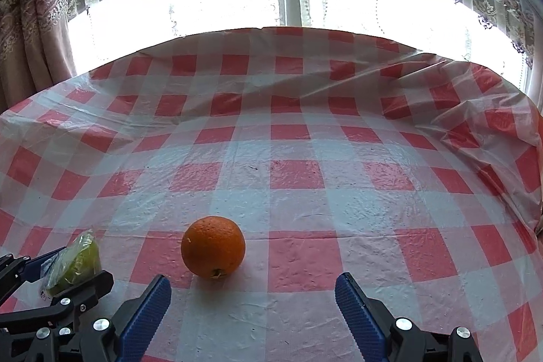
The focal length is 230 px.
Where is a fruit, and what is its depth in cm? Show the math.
Location: (214, 247)
Endpoints: (181, 247), (245, 247)
Size in pixels = 245 - 181 = 64 px
True size: about 4.3 cm
Depth = focal length * true size / size in pixels = 230 * 4.3 / 64 = 15.5 cm
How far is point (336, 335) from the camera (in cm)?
12.7
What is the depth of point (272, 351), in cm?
12.5
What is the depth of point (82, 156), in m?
0.305
